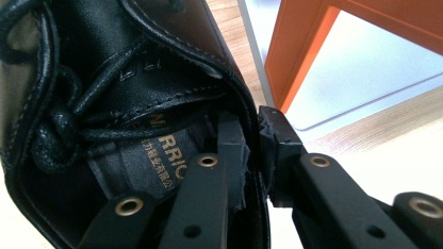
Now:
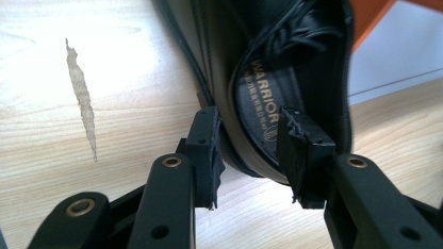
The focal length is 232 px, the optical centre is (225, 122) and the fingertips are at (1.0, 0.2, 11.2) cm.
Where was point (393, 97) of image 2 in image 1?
[392, 111]
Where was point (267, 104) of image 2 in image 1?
[177, 169]
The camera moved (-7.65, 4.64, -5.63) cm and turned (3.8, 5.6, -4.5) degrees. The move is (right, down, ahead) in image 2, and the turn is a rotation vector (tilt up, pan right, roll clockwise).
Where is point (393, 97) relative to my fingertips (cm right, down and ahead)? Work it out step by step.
Match in image 1: (392, 111)
Lens distortion: small
Corrected for the turn = (392, 111) rotated by (-3.8, -5.6, 4.5) degrees = (360, 138)
Shift in y = 138 - 97 = 41 px
Pixels from centre = 138 - 122 = 16 px
Depth = (focal length * move down - pixels from centre * move ahead) / shift = (232 * 4.64 - 16 * (-5.63)) / 41 = (1076.48 - (-90.08)) / 41 = 1166.56 / 41 = 28.5 cm
Right of the camera ≈ 20.8 cm
Down from the camera ≈ -3.1 cm
Offset = (right, down, depth) - fingertips = (20.8, -3.1, 28.5) - (1.0, 0.2, 11.2) = (19.8, -3.3, 17.3) cm
Between the fingers? no
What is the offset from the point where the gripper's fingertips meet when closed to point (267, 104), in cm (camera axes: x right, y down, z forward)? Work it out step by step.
Match in image 1: (177, 169)
Lens distortion: small
Corrected for the turn = (177, 169) rotated by (-3.8, -5.6, 4.5) degrees = (147, 182)
Shift in x = 147 - 267 = -120 px
Pixels from centre = 147 - 225 = -78 px
Depth = (focal length * move right - pixels from centre * move ahead) / shift = (232 * (-7.65) - (-78) * (-5.63)) / (-120) = (-1774.8 - 439.14) / (-120) = -2213.94 / (-120) = 18.4 cm
Right of the camera = (x - centre x) * depth / focal length = (267 - 225) * 18.4 / 232 = 3.3 cm
Down from the camera = (y - centre y) * depth / focal length = (104 - 122) * 18.4 / 232 = -1.4 cm
Offset = (right, down, depth) - fingertips = (3.3, -1.4, 18.4) - (1.0, 0.2, 11.2) = (2.3, -1.6, 7.2) cm
Between the fingers? no
